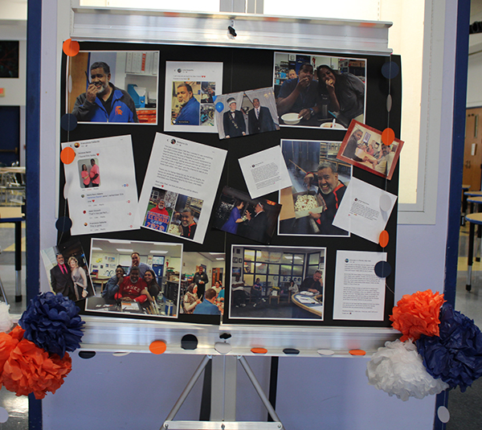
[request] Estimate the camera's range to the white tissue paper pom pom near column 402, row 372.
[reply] 1.58 m
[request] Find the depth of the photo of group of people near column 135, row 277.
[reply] 1.69 m
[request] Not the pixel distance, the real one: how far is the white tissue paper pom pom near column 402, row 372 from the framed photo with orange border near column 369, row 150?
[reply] 0.64 m
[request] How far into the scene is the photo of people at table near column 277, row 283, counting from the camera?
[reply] 1.70 m
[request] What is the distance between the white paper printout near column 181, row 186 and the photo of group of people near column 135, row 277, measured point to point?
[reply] 0.30 m
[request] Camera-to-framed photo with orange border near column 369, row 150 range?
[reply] 1.71 m
